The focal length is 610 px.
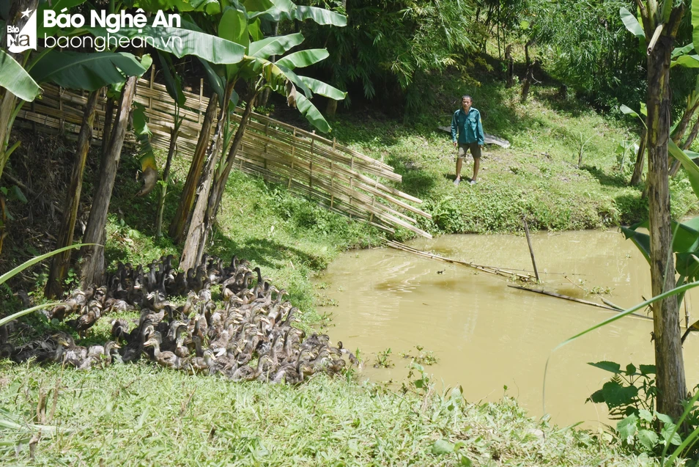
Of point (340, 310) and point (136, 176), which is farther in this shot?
point (136, 176)

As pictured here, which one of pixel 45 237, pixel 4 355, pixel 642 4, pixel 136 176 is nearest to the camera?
pixel 642 4

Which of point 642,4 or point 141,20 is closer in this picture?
point 642,4

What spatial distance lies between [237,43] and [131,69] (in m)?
1.06

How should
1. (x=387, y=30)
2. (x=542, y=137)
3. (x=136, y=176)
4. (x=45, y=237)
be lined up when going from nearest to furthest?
1. (x=45, y=237)
2. (x=136, y=176)
3. (x=387, y=30)
4. (x=542, y=137)

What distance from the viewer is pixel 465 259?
9.84 meters

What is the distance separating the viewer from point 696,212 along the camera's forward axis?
46.4 ft

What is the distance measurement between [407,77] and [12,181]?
8794 millimetres

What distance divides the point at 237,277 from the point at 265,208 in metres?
3.45

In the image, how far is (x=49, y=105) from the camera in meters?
7.40

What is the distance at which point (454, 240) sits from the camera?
10.9m

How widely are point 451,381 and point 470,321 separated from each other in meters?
1.77

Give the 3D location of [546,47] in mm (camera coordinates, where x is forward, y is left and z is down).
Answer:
(18219, -5918, -5578)

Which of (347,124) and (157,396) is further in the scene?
(347,124)

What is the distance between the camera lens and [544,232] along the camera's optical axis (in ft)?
39.1

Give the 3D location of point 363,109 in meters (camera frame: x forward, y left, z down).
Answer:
(15.34, -0.34, -3.12)

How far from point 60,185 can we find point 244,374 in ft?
13.8

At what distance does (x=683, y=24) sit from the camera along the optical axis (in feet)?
46.9

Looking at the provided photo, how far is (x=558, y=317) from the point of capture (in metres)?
7.18

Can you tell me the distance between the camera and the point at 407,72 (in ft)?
43.6

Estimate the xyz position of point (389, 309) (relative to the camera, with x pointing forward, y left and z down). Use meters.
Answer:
(7.27, -0.48, 0.90)

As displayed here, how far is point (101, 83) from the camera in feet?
16.5

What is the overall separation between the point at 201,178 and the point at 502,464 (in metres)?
5.21
